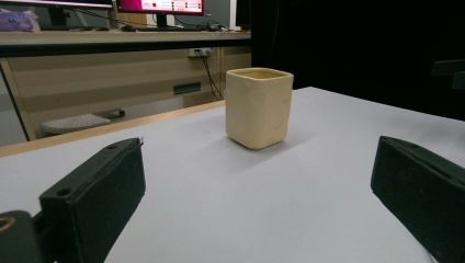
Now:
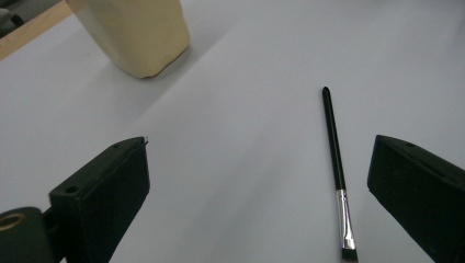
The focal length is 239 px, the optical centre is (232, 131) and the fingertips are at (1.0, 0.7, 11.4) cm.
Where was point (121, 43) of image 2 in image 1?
[252, 119]
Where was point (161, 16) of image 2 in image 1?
[279, 112]
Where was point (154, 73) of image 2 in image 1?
[260, 147]
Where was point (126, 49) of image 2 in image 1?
[252, 124]
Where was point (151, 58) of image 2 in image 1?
[264, 135]
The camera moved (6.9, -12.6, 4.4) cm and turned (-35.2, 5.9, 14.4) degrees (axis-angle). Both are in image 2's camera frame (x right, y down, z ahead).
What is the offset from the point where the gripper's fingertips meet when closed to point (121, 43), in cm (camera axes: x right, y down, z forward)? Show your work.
Same point in image 1: (252, 119)
Lens distortion: small
With the camera's turn undone = (252, 119) rotated by (35.2, -5.9, -14.4) degrees = (202, -57)
Shift in y = -57 − 43 = -100 px
Pixels from centre = -57 − 131 = -188 px
Depth = (focal length × move down − pixels from centre × move ahead) ÷ shift = (239 × (-12.6) − (-188) × 4.4) ÷ (-100) = (-3011.4 − (-827.2)) ÷ (-100) = -2184.2 ÷ (-100) = 21.8 cm
Right of the camera ≈ -10.3 cm
Down from the camera ≈ -8.1 cm
Offset = (right, down, depth) − fingertips = (-10.3, -8.1, 21.8) − (1.0, 0.7, 11.4) = (-11.3, -8.8, 10.4) cm
Between the fingers? no
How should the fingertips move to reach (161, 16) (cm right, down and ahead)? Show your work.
Same point in image 1: (279, 112)
Lens distortion: small
With the camera's turn undone = (279, 112) rotated by (35.2, -5.9, -14.4) degrees = (233, -77)
Shift in y = -77 − 16 = -93 px
Pixels from centre = -77 − 131 = -208 px
Depth = (focal length × move down − pixels from centre × move ahead) ÷ shift = (239 × (-12.6) − (-208) × 4.4) ÷ (-93) = (-3011.4 − (-915.2)) ÷ (-93) = -2096.2 ÷ (-93) = 22.5 cm
Right of the camera ≈ -6.8 cm
Down from the camera ≈ -11.0 cm
Offset = (right, down, depth) − fingertips = (-6.8, -11.0, 22.5) − (1.0, 0.7, 11.4) = (-7.8, -11.7, 11.1) cm
Between the fingers? no
